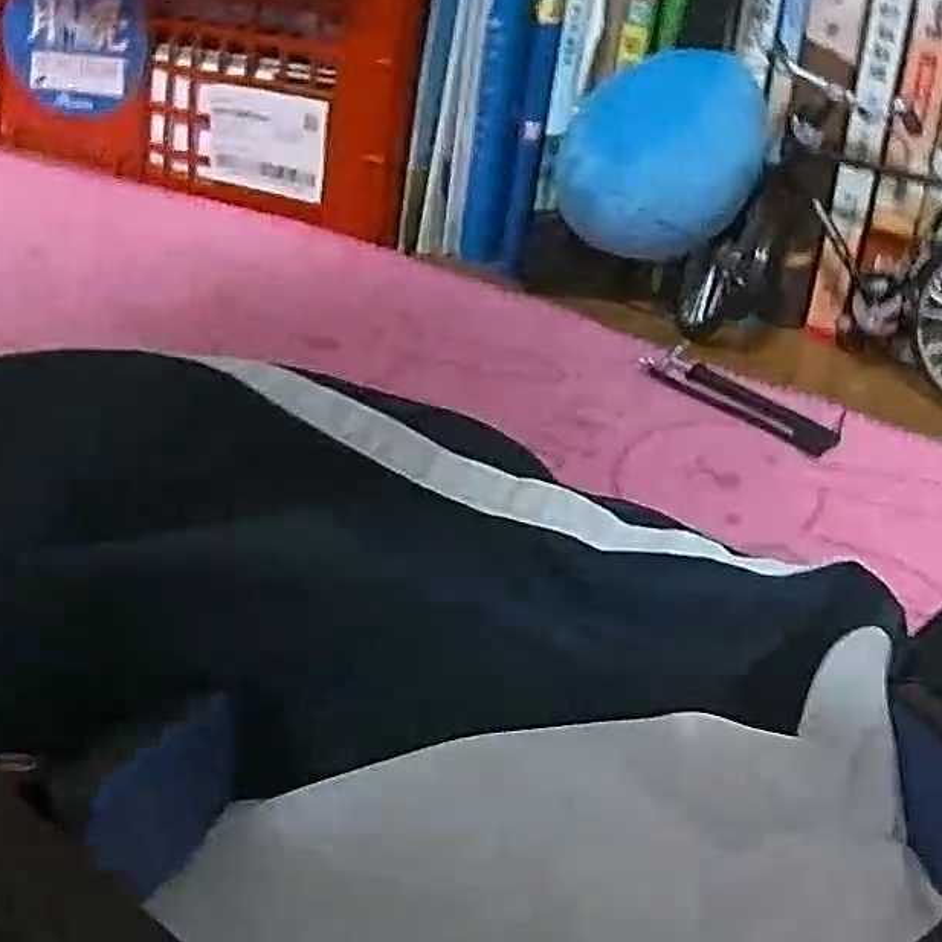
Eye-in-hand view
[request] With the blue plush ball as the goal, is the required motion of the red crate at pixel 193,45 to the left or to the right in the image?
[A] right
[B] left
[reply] [A] right
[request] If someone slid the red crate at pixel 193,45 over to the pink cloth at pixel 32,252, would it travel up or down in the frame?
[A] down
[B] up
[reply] [A] down
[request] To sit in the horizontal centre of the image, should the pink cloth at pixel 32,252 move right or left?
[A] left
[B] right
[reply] [B] right
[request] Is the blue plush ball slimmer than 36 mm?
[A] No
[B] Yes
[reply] [A] No
